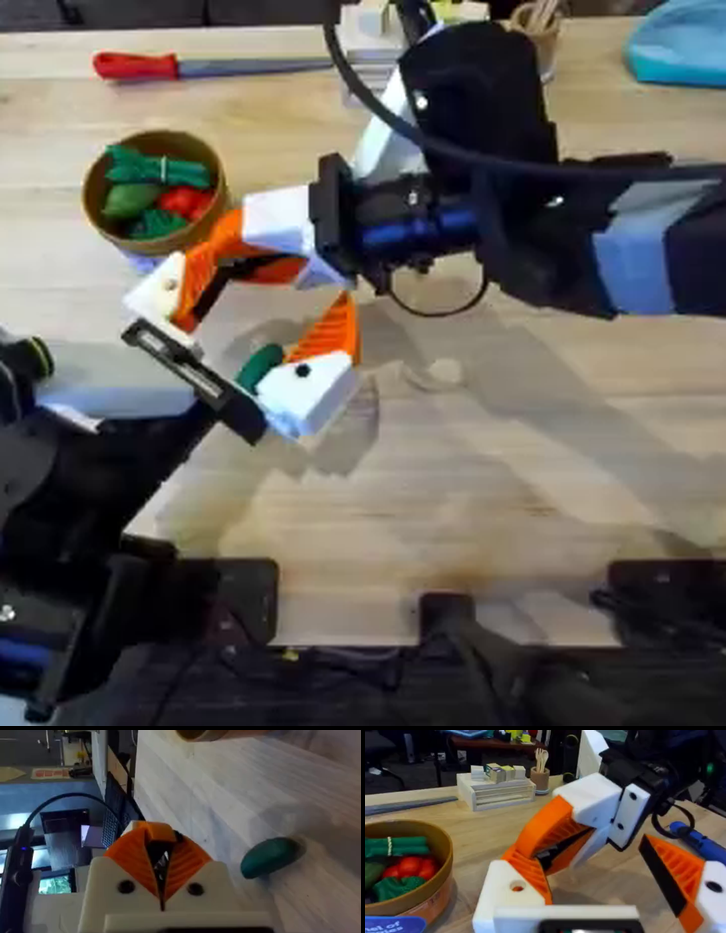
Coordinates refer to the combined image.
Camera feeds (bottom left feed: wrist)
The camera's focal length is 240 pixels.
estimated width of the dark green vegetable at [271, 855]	0.034 m
